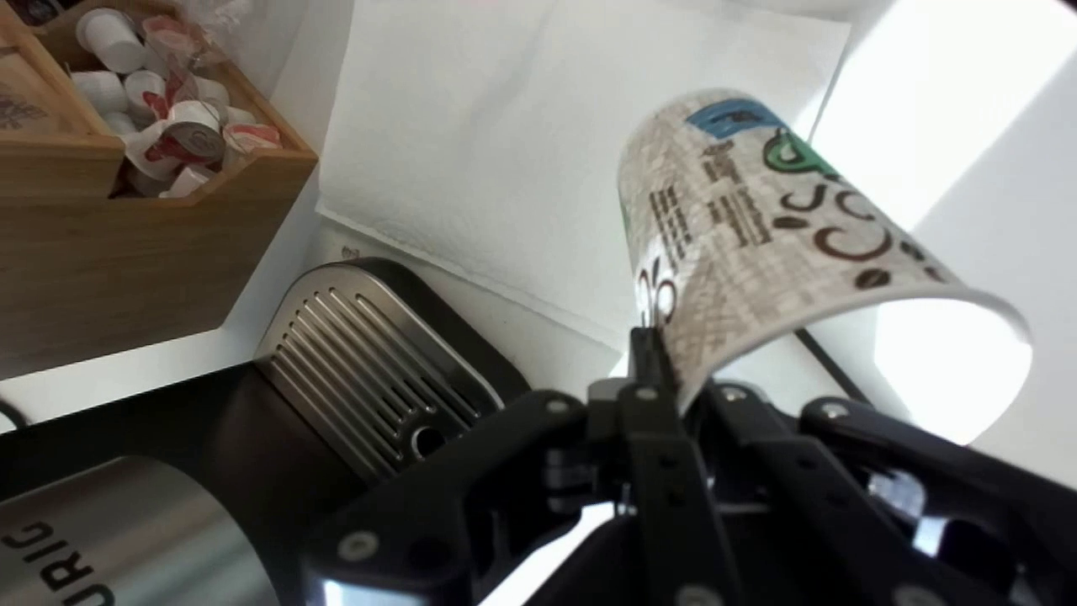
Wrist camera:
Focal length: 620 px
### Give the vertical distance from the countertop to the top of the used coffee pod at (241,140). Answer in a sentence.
It reaches 5.0 centimetres.

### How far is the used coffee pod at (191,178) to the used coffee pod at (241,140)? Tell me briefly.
About 3.9 centimetres apart.

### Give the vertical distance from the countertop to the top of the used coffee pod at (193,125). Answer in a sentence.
Its top is 6.9 centimetres up.

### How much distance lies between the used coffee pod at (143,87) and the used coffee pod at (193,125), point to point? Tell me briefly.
Roughly 8.0 centimetres in a straight line.

